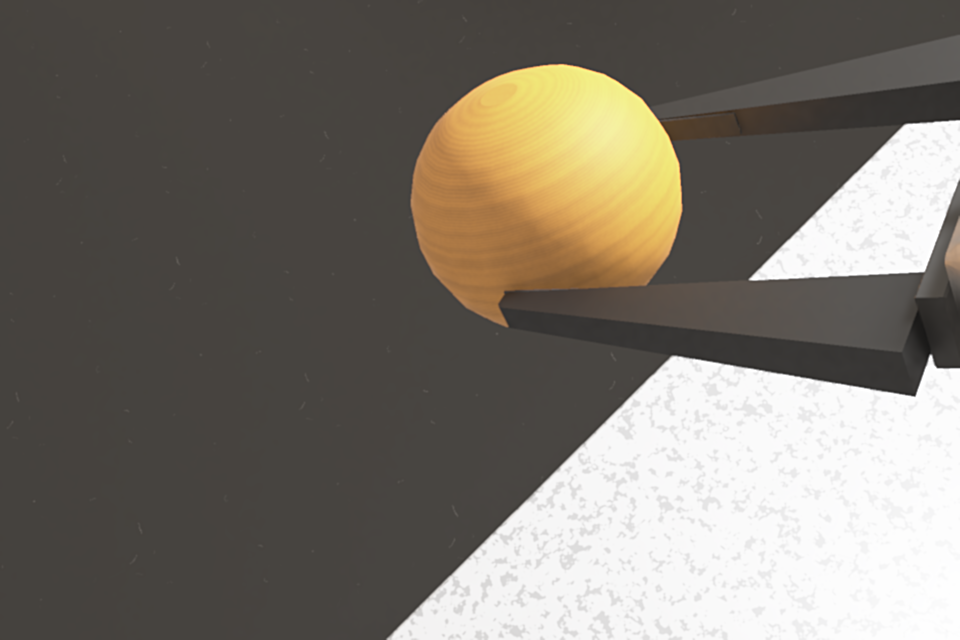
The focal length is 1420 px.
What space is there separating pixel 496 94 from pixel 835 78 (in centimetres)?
8.3

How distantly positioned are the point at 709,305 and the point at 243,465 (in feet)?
5.11

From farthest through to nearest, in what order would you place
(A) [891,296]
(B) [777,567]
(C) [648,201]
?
(B) [777,567]
(C) [648,201]
(A) [891,296]

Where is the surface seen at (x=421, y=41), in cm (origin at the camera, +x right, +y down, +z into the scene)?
(-8.7, -41.6, 212.5)

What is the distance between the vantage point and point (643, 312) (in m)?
0.30

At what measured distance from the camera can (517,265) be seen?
0.33m

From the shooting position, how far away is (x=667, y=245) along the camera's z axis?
1.135 ft

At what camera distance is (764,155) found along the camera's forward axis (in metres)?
1.92

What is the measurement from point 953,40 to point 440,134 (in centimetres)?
12.4

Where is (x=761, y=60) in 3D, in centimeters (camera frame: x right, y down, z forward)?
(39.7, -36.6, 200.7)

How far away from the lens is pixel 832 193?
6.150 feet

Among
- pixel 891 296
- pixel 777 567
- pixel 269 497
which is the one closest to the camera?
pixel 891 296

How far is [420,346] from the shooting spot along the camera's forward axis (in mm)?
1852

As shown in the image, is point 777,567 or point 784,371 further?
point 777,567

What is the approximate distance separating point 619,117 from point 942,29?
1.80m

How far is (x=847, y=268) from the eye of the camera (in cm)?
76.0

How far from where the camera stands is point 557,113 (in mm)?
329

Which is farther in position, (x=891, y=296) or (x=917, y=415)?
(x=917, y=415)

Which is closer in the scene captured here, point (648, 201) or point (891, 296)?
point (891, 296)

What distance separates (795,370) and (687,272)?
62.22 inches

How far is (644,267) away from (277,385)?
154.8 cm

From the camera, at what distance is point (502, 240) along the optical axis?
1.075 ft

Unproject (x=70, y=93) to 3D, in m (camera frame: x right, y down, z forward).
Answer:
(-0.627, -0.347, 2.181)
